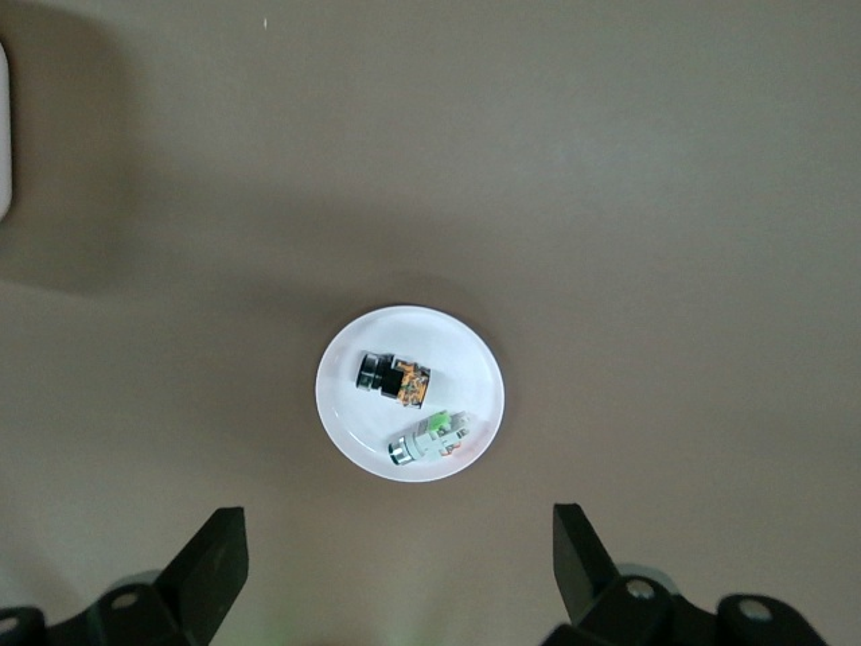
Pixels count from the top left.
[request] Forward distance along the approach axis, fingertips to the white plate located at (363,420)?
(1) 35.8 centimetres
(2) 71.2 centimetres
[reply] (1)
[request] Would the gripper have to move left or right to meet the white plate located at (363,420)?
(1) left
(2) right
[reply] (1)
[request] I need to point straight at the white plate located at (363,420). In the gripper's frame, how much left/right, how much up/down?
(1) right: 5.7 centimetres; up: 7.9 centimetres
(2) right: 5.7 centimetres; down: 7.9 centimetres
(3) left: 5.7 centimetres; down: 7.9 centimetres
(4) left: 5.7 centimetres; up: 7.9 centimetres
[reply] (3)
